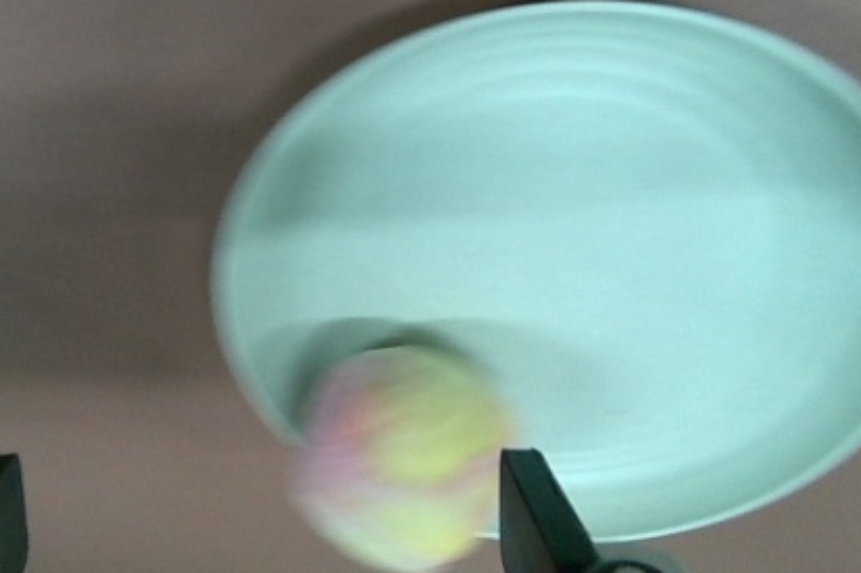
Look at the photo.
Q: Tell me the sideways distance I'd have to cover to line up with the pale green plate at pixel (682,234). Answer in cm.
A: Measured left/right from the fingertips, the pale green plate sits 13.3 cm right.
Q: Approach-axis distance from fingertips to the pale green plate, please. Answer in cm.
A: The fingertips would draw level with the pale green plate after a forward move of 10.3 cm.
Q: in gripper frame, up/down to the pale green plate? Answer in cm.
A: In the eye-in-hand camera, the up/down gap between the gripper's aim and the pale green plate is 2.8 cm up.
